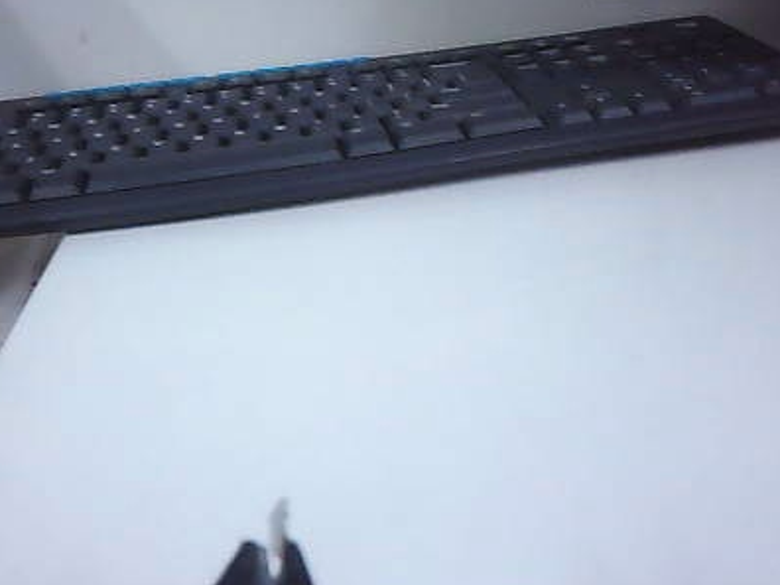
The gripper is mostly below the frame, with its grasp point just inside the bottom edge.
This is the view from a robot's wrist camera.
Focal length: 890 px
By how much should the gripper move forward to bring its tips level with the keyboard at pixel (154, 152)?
Roughly 305 mm.
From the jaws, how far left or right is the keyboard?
88 mm left to line up with the keyboard.
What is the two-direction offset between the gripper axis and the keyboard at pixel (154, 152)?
It's 88 mm left and 93 mm down in the gripper's frame.
